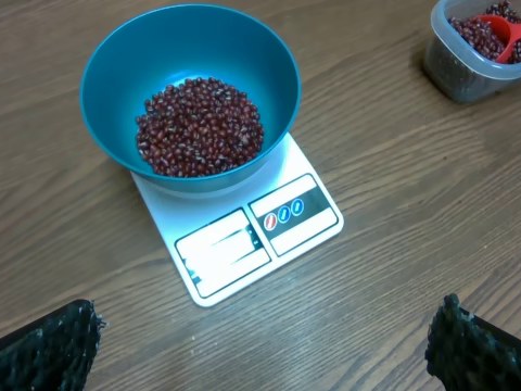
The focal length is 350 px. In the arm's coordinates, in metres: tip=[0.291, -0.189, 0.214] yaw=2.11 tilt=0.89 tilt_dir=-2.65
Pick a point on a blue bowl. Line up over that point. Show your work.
Blue bowl: at (264, 65)
Where the gripper would land: (251, 344)
Error right in the picture ≈ 0.002 m
Error up in the picture ≈ 0.233 m
Picture right, in the arm's axes = (cos(yaw), sin(yaw)) = (cos(2.11), sin(2.11)) = (-0.513, 0.858)
Picture up, in the arm's axes = (-sin(yaw), cos(yaw)) = (-0.858, -0.513)
Move = error right * picture right + error up * picture up = 0.002 * (-0.513, 0.858) + 0.233 * (-0.858, -0.513) = (-0.201, -0.118) m
New position = tip + move = (0.291, -0.189) + (-0.201, -0.118) = (0.090, -0.307) m
Length of the move = sqrt((-0.201)^2 + (-0.118)^2) = 0.233 m
Lined up before moving (within 0.02 m)? 0.233 >= 0.02, so no
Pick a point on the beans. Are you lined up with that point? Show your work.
Beans: at (199, 125)
Where the gripper would land: (251, 344)
Error right in the picture ≈ -0.054 m
Error up in the picture ≈ 0.178 m
Picture right, in the arm's axes = (cos(yaw), sin(yaw)) = (cos(2.11), sin(2.11)) = (-0.513, 0.858)
Picture up, in the arm's axes = (-sin(yaw), cos(yaw)) = (-0.858, -0.513)
Move = error right * picture right + error up * picture up = -0.054 * (-0.513, 0.858) + 0.178 * (-0.858, -0.513) = (-0.125, -0.138) m
New position = tip + move = (0.291, -0.189) + (-0.125, -0.138) = (0.166, -0.327) m
Length of the move = sqrt((-0.125)^2 + (-0.138)^2) = 0.186 m
Lined up (within 0.02 m)? 0.186 >= 0.02, so no
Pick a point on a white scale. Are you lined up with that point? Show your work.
White scale: at (248, 232)
Where the gripper would land: (251, 344)
Error right in the picture ≈ -0.007 m
Error up in the picture ≈ 0.092 m
Picture right, in the arm's axes = (cos(yaw), sin(yaw)) = (cos(2.11), sin(2.11)) = (-0.513, 0.858)
Picture up, in the arm's axes = (-sin(yaw), cos(yaw)) = (-0.858, -0.513)
Move = error right * picture right + error up * picture up = -0.007 * (-0.513, 0.858) + 0.092 * (-0.858, -0.513) = (-0.075, -0.053) m
New position = tip + move = (0.291, -0.189) + (-0.075, -0.053) = (0.216, -0.242) m
Length of the move = sqrt((-0.075)^2 + (-0.053)^2) = 0.092 m
Lined up (within 0.02 m)? 0.092 >= 0.02, so no
